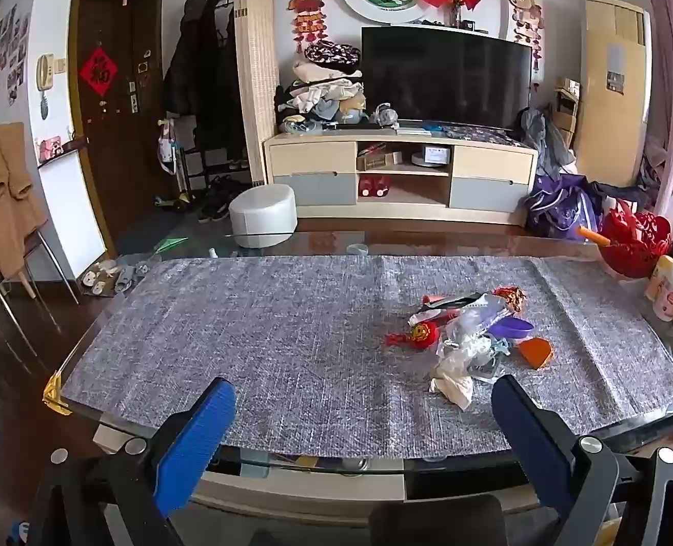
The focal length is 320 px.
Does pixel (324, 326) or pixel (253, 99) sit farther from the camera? Pixel (253, 99).
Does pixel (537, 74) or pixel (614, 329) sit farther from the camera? Pixel (537, 74).
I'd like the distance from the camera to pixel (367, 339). ~42.5 centimetres.
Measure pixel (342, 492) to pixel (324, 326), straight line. ~25.2 centimetres.
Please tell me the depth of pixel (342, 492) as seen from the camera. ~37.6 centimetres.
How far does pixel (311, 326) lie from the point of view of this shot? ~45.3 centimetres.
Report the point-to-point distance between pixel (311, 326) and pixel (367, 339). ~8.4 centimetres.
